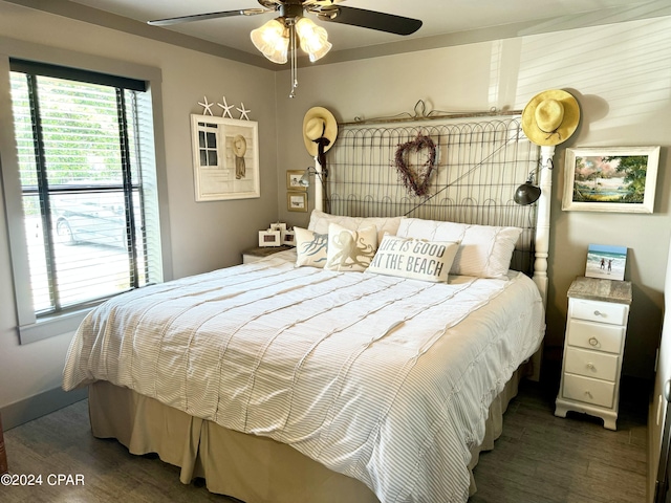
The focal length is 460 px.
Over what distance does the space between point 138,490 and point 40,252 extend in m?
1.56

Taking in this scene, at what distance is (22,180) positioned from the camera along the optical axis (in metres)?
2.69

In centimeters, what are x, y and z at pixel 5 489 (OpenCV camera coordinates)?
(-155, 112, 218)

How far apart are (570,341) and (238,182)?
283 centimetres

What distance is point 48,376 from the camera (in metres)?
2.88

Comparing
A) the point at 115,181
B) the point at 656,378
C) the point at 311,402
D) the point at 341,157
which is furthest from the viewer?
the point at 341,157

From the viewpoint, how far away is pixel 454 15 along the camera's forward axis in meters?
3.06

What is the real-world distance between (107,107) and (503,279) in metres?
2.85

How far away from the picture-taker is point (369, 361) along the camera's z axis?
1.71 meters

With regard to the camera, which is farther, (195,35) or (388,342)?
(195,35)

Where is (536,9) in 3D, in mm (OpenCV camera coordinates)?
(1281, -1542, 2957)

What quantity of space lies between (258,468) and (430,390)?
87 cm

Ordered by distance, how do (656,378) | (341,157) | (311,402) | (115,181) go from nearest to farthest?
(311,402) → (656,378) → (115,181) → (341,157)

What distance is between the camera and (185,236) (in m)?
3.62

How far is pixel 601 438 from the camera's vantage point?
8.54ft

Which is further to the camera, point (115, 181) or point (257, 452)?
point (115, 181)

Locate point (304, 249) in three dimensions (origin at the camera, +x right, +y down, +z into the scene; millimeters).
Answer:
(-227, -12, 3408)

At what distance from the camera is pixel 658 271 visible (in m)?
2.96

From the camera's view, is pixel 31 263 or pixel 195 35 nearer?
pixel 31 263

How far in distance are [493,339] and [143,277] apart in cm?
254

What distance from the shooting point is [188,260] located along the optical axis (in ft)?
12.1

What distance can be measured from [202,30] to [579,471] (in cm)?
366

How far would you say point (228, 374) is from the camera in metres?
1.96
